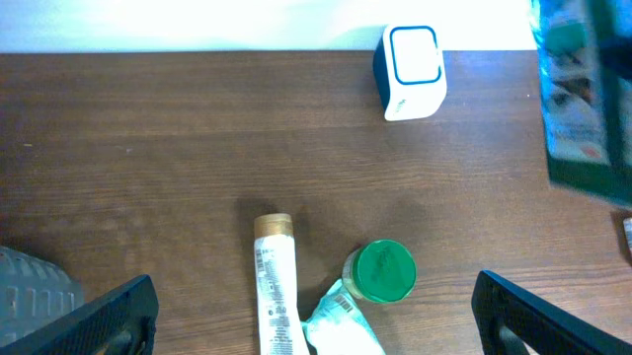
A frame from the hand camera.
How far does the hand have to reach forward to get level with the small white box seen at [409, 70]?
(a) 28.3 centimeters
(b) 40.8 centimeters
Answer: (b) 40.8 centimeters
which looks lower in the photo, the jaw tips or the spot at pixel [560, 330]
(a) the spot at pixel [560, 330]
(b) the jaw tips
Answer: (a) the spot at pixel [560, 330]
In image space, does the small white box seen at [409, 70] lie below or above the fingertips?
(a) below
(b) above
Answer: (b) above
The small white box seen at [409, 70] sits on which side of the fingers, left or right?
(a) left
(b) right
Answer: (b) right
